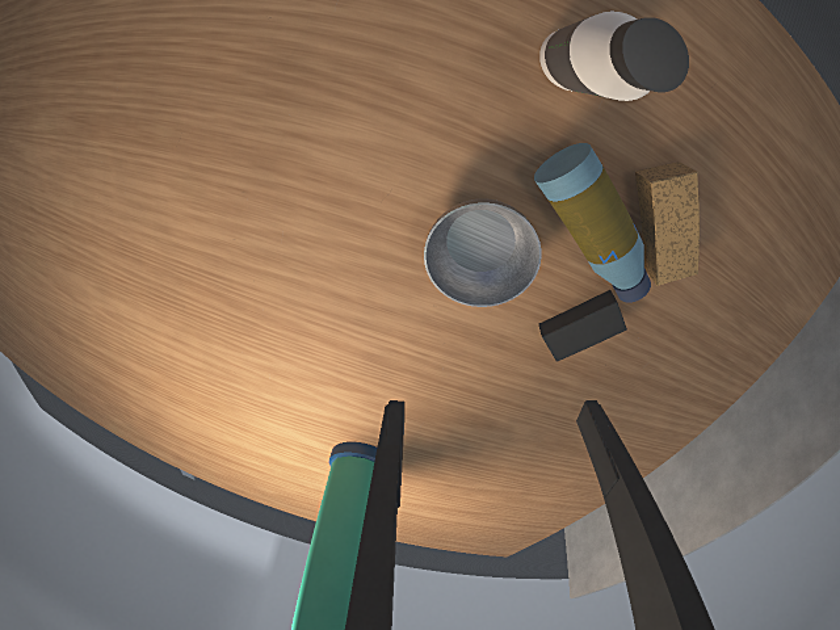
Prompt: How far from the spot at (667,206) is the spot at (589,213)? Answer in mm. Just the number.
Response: 68

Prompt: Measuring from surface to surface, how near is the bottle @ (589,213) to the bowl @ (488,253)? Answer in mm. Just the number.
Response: 19

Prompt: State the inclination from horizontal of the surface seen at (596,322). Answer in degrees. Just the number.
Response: 0

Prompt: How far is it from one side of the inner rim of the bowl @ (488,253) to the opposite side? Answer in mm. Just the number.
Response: 78

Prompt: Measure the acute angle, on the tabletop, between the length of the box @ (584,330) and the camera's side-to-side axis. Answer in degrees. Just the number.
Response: 36

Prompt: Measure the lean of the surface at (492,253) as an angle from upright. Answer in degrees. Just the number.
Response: 90

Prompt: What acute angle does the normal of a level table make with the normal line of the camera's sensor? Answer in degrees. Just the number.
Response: 38

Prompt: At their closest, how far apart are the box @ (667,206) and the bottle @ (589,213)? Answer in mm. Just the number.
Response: 5

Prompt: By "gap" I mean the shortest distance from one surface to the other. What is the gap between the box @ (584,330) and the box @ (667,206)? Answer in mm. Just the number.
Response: 35

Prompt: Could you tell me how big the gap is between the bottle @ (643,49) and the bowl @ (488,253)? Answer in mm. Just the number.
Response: 86

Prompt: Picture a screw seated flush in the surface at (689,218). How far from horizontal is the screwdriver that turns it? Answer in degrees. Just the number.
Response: 90

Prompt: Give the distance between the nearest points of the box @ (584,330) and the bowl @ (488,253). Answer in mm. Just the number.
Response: 58

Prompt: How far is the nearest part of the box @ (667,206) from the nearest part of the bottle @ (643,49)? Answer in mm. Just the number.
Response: 70

